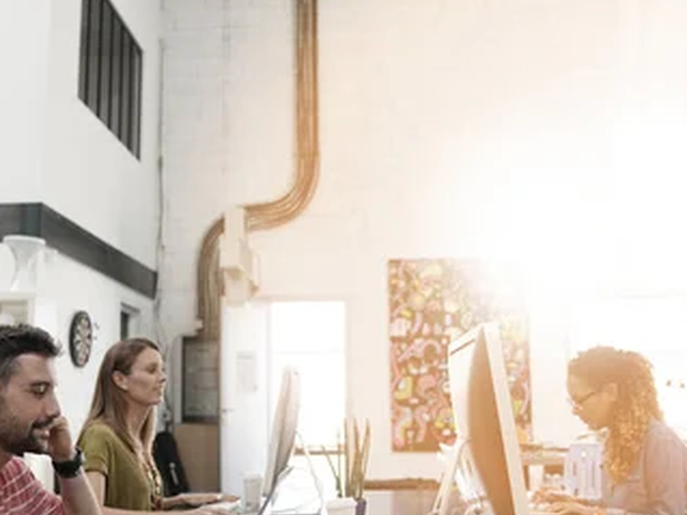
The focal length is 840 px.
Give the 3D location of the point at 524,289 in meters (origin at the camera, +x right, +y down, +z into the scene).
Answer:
(1.51, 0.28, 7.02)

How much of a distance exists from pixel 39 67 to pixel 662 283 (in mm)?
5044

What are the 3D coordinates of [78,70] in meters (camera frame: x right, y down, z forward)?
(-1.84, -1.29, 5.91)

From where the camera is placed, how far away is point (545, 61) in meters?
7.47

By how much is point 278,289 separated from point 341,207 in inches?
35.1

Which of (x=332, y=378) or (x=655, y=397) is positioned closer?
(x=655, y=397)

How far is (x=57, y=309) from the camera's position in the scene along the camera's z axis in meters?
5.32

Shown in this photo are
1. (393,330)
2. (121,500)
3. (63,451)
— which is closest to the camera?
(63,451)

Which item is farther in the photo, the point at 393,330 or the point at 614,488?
the point at 393,330

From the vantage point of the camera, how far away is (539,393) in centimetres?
691

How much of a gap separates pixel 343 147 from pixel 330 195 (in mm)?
439

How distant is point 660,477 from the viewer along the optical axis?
97.2 inches

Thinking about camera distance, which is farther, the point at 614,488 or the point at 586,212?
the point at 586,212

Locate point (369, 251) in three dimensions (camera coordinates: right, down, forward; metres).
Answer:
(0.22, -0.05, 7.21)

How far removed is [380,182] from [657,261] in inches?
95.3

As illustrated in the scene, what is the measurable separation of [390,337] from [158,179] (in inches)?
98.8

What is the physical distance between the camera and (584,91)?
7.39m

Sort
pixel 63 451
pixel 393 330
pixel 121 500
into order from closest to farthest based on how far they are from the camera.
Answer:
pixel 63 451 < pixel 121 500 < pixel 393 330

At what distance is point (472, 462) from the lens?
5.10ft

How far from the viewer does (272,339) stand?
23.1 ft

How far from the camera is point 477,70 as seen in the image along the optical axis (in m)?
7.48

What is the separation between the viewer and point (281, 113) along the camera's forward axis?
7.51 m

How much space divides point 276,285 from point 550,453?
8.98ft
